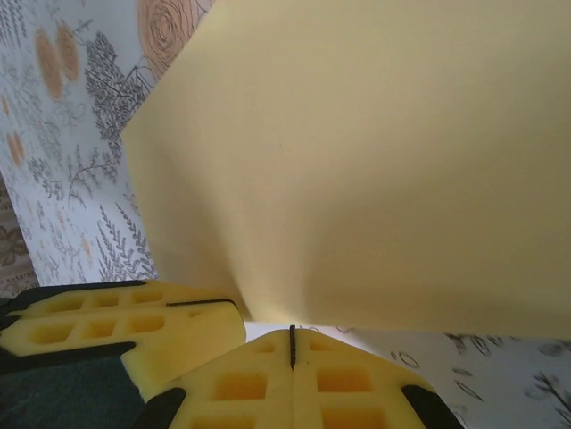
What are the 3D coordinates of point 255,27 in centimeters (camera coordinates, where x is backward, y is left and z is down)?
(-9.1, 0.9, -4.9)

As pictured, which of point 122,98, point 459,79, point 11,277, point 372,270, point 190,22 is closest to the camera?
point 459,79

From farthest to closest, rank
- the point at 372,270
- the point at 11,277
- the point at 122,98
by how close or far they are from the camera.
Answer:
the point at 11,277 > the point at 122,98 > the point at 372,270

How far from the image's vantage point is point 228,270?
0.420 feet

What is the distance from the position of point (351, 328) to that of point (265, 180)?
4.9 centimetres

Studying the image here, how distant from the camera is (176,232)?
0.496ft

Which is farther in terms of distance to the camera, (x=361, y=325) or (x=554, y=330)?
(x=361, y=325)

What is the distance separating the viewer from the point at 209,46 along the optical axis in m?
0.105

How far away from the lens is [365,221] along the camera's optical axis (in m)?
0.083

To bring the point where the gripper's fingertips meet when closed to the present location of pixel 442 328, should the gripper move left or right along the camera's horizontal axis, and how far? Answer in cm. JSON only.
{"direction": "right", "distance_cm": 3.3}

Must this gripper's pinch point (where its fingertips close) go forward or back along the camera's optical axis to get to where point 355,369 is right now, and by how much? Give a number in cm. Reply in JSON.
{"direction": "back", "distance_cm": 2.3}

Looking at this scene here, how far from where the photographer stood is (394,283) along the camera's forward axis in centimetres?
8.2

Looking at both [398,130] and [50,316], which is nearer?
[398,130]

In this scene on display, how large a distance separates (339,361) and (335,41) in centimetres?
6.8

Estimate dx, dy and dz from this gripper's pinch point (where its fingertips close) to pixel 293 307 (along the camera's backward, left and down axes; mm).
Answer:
(-16, -1, -6)

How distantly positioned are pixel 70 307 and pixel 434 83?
120mm

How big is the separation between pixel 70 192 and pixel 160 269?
0.458 ft

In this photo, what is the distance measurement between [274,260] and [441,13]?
0.076m

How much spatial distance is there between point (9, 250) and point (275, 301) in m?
0.639

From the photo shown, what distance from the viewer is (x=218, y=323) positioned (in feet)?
0.347

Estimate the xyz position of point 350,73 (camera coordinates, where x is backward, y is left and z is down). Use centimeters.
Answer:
(-7.6, -1.4, -3.1)

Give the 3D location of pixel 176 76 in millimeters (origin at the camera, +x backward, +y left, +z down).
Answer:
(-121, 39, -48)

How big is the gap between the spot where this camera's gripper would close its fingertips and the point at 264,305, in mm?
27

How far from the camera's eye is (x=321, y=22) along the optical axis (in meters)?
0.077

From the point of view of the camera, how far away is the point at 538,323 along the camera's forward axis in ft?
0.209

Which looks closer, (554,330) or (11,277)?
(554,330)

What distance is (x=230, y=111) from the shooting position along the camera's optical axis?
106 millimetres
